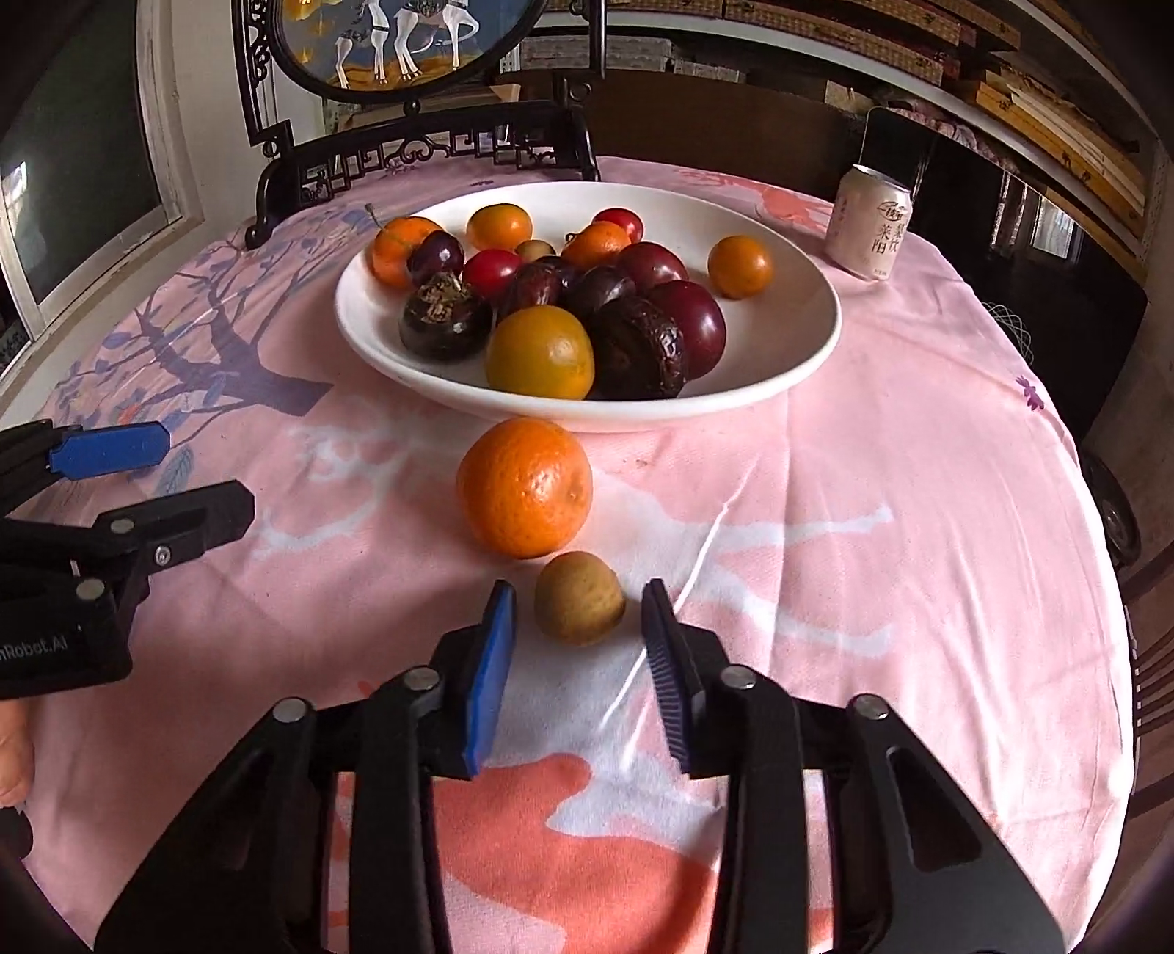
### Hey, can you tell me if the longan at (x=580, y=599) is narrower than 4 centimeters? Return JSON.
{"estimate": true}

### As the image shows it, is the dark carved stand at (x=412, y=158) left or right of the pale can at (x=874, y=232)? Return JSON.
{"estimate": "left"}

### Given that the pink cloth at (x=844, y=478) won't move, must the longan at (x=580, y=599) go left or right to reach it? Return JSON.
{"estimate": "right"}

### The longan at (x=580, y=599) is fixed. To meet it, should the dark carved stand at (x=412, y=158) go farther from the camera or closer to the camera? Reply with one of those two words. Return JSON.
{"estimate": "closer"}

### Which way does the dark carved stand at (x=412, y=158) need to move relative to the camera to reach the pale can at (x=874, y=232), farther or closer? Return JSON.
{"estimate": "closer"}

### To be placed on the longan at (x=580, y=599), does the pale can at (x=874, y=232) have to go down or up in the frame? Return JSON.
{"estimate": "down"}

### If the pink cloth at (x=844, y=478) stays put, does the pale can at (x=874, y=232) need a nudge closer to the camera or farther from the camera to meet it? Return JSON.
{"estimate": "closer"}

